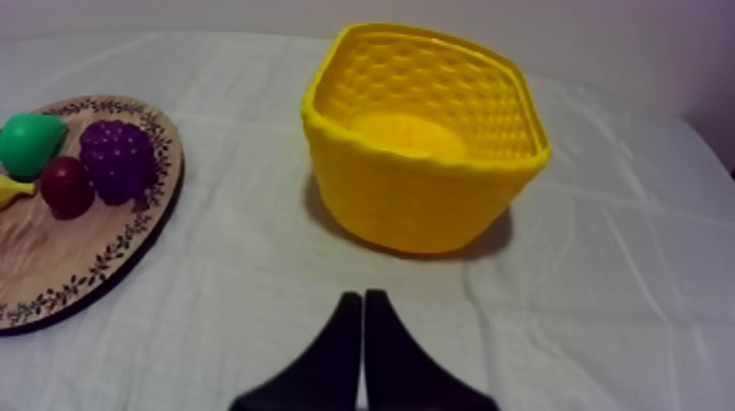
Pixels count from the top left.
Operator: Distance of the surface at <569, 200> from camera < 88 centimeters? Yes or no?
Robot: Yes
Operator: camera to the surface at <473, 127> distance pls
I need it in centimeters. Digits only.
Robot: 44.1
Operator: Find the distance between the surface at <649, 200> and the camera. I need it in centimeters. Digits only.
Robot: 45.4
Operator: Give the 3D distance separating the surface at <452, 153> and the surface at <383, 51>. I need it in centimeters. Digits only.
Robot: 12.8
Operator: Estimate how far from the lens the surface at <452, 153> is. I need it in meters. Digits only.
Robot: 0.442
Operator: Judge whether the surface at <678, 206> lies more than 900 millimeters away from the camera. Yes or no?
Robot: No
